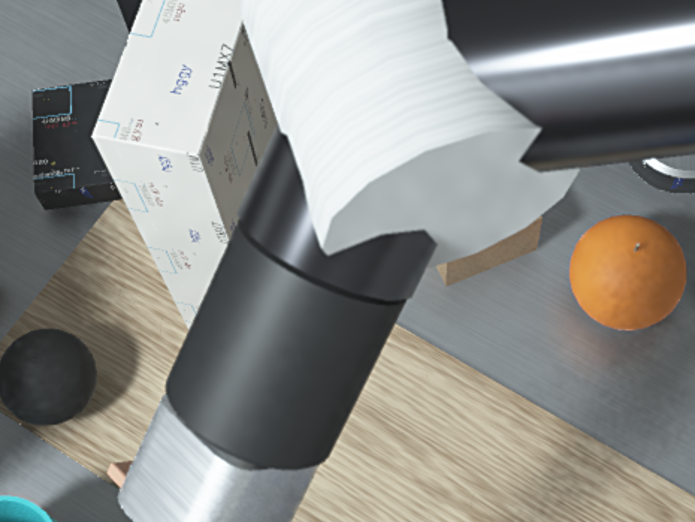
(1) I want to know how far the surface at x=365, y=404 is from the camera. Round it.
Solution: 88 cm.
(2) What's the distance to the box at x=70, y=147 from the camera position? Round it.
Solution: 95 cm.
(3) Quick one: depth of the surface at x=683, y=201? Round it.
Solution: 93 cm.
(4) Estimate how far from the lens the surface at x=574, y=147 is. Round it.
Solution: 41 cm.
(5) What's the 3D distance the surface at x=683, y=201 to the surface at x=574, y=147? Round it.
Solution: 56 cm.
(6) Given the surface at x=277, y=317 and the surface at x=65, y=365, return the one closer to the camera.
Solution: The surface at x=277, y=317.
